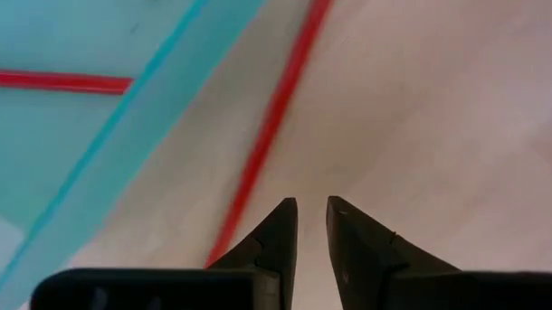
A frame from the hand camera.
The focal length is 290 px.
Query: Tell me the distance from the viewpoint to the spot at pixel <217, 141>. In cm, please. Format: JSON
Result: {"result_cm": 13.5}
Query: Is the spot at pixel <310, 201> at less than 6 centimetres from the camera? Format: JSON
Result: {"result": false}
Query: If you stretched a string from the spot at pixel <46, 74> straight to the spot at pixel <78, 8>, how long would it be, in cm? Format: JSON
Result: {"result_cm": 3.2}
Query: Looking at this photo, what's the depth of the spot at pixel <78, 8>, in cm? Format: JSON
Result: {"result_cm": 12.4}
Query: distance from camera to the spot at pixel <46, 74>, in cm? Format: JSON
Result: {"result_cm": 12.8}
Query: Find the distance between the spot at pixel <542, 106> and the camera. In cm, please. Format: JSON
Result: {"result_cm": 13.3}
